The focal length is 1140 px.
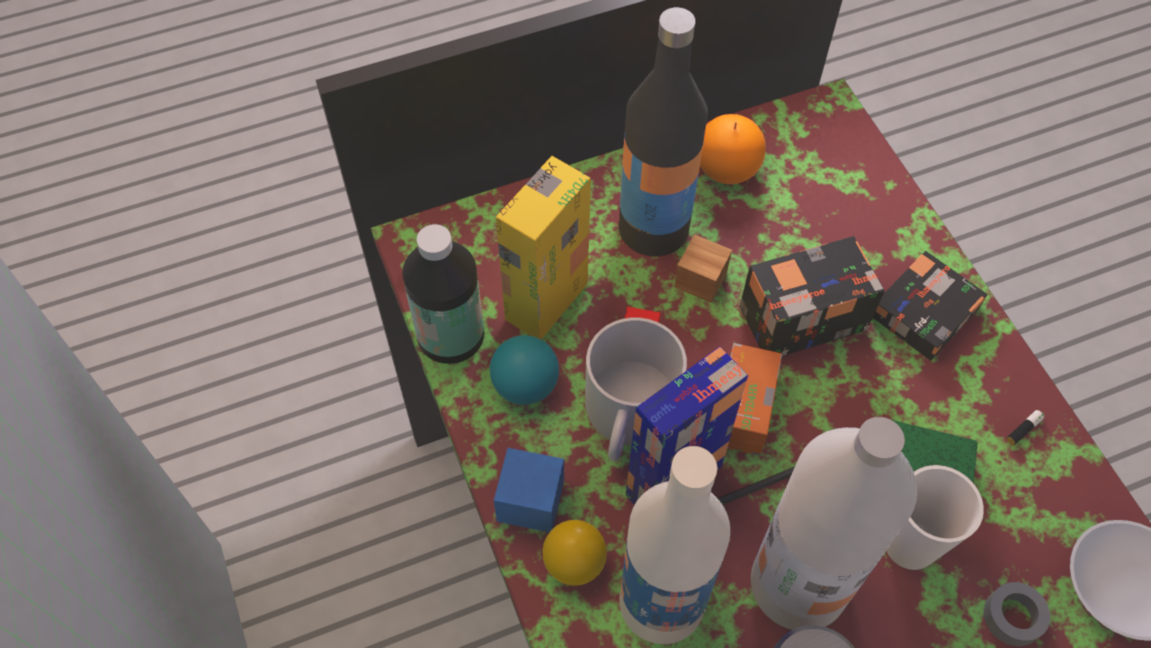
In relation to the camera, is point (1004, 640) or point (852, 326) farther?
point (852, 326)

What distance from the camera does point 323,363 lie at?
1.899m

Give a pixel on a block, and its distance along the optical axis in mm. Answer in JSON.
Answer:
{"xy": [529, 490], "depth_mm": 1016}

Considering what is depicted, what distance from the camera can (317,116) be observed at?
216.7 cm

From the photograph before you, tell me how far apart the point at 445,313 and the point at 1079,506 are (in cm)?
61.7

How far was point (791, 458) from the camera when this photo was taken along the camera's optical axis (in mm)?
1090

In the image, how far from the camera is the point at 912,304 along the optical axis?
45.13 inches

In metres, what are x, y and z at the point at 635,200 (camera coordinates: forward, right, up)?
(1.136, 0.059, 0.123)

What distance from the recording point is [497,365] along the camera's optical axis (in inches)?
42.37

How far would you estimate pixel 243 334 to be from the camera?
1926 millimetres

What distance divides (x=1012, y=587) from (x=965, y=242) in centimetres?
113.1

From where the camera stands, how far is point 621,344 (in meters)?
1.104

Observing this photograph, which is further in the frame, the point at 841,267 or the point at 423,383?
the point at 423,383

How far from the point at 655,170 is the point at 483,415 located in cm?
28.8

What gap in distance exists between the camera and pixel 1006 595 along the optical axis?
1.005 meters

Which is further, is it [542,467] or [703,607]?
[542,467]

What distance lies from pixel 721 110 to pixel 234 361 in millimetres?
960

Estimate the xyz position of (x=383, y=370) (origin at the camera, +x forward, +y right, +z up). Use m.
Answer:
(1.893, -0.318, -0.077)
